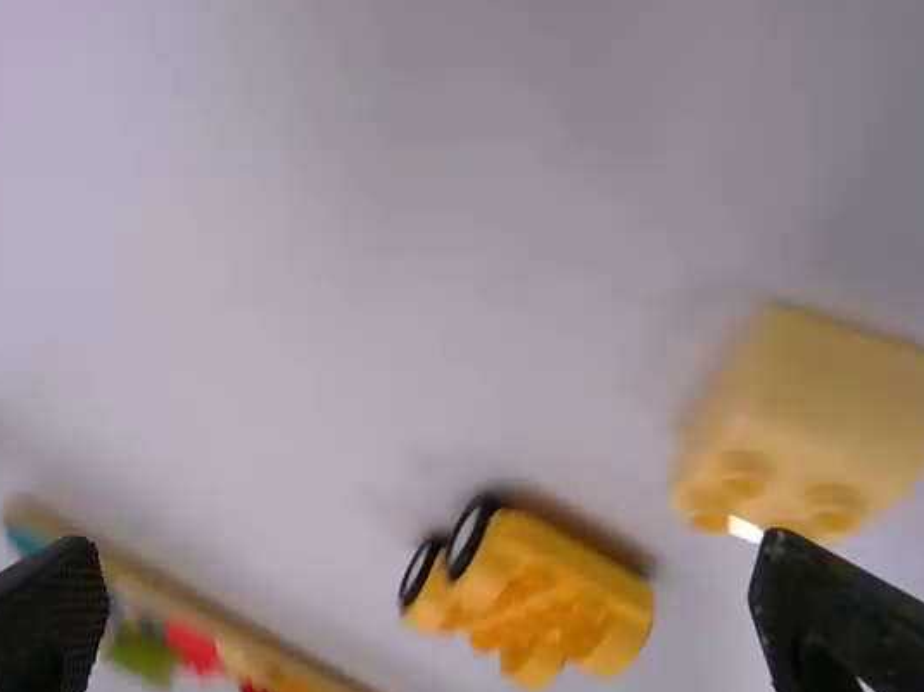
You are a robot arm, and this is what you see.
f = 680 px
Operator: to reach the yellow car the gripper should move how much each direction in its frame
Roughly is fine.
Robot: Right: 3 cm, then down: 9 cm, then forward: 7 cm
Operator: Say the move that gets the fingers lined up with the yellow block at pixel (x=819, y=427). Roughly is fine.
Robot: Right: 7 cm, then up: 1 cm
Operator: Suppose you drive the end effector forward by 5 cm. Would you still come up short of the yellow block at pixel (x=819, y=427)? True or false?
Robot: False
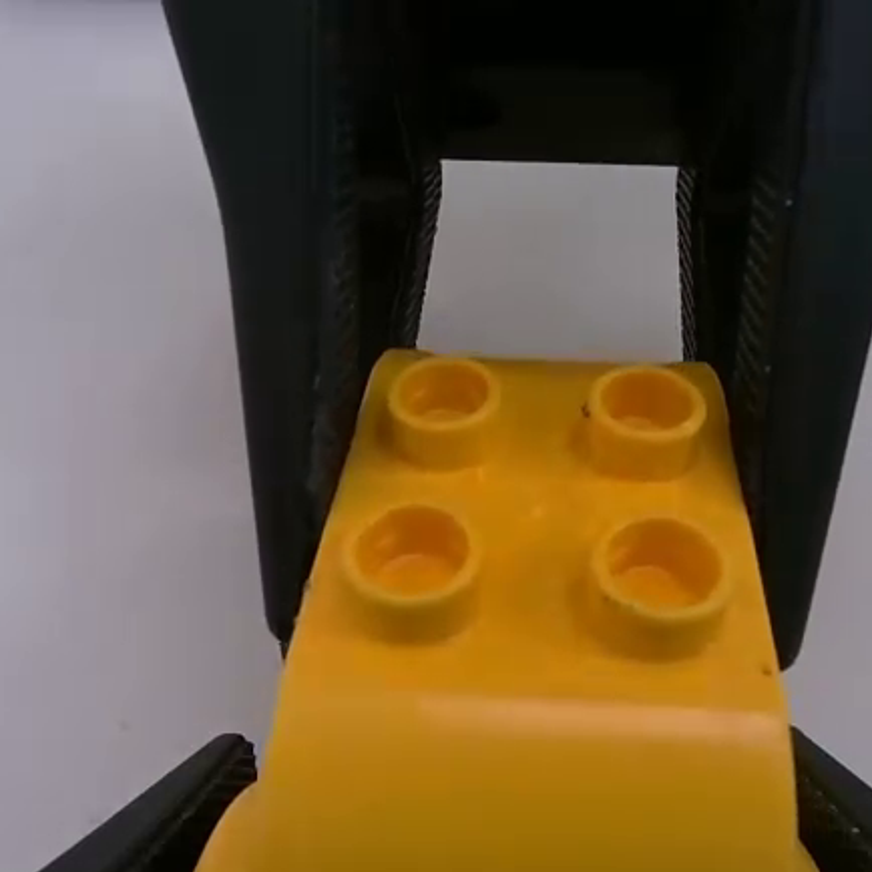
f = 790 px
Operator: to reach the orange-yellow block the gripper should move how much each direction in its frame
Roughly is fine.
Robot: Right: 0 cm, then up: 4 cm, then back: 3 cm
